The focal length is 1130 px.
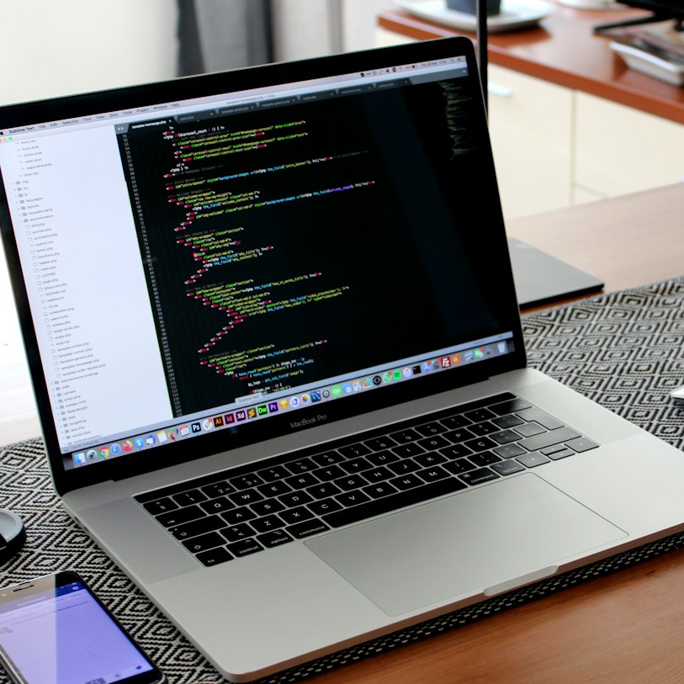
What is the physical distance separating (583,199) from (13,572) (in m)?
1.82

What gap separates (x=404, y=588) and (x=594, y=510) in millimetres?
152

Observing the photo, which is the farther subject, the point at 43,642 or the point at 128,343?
the point at 128,343

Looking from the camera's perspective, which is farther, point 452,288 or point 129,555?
point 452,288

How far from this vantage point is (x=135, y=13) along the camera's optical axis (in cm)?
378

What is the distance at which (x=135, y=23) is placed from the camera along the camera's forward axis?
12.5ft

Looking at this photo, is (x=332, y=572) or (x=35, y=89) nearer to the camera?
(x=332, y=572)

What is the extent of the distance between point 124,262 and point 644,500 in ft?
1.29

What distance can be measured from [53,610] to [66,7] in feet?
10.8

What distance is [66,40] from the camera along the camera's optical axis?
146 inches

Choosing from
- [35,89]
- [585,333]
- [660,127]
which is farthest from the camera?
[35,89]

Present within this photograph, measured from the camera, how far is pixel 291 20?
12.0 feet

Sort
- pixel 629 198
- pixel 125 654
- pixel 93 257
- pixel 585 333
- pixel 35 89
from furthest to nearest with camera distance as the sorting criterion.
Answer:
pixel 35 89 → pixel 629 198 → pixel 585 333 → pixel 93 257 → pixel 125 654

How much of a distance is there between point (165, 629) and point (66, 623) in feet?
0.19

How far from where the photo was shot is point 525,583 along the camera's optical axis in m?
0.70

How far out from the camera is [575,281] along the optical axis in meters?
1.14

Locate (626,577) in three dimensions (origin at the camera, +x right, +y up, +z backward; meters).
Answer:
(0.18, -0.15, -0.72)

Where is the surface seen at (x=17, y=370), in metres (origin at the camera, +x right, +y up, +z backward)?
(-0.30, -0.03, -1.04)

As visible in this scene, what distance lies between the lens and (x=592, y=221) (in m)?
1.32

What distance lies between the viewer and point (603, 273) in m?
1.18

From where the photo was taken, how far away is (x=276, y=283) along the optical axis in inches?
33.0

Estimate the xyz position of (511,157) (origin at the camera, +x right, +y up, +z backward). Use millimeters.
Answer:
(378, 410, -2533)

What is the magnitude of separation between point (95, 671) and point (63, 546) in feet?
0.47
